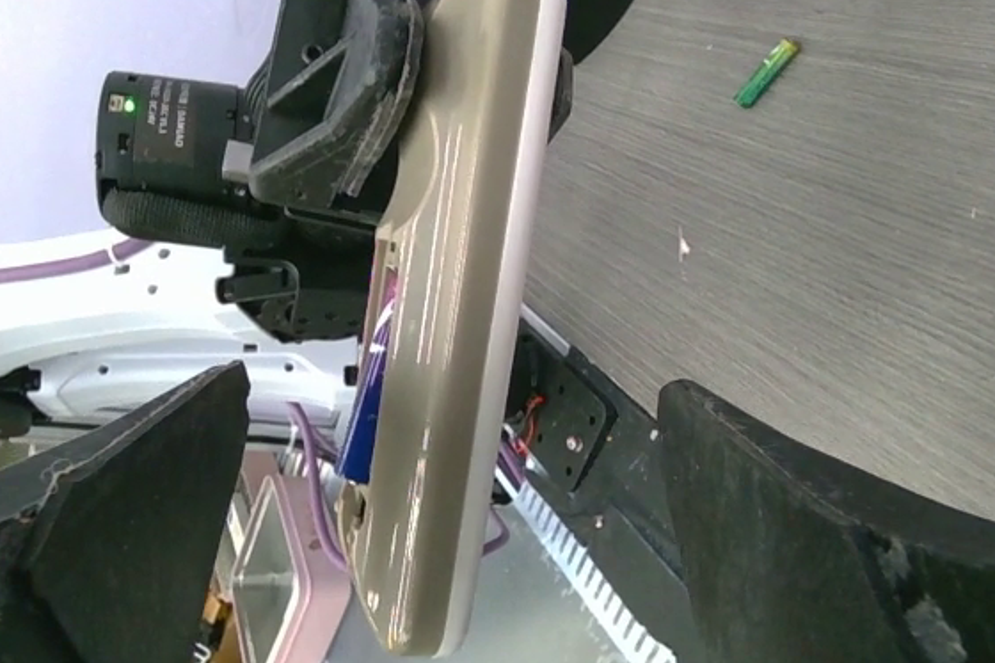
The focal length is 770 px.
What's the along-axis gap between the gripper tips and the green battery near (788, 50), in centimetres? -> Counting only the direction the gripper points, the green battery near (788, 50) is ahead of the jaw tips by 29.0 cm.
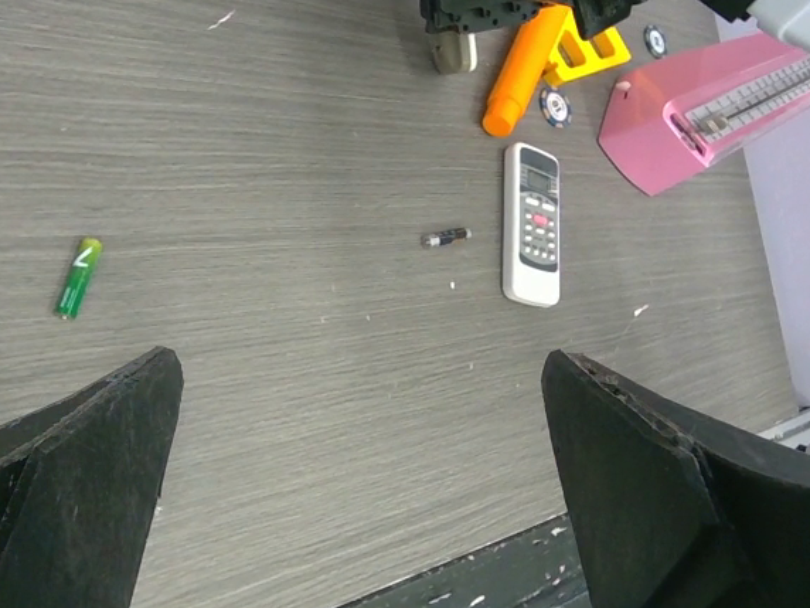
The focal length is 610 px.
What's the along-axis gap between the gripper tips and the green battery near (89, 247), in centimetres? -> Counting only the direction the gripper points, the green battery near (89, 247) is ahead of the jaw tips by 13.9 cm.
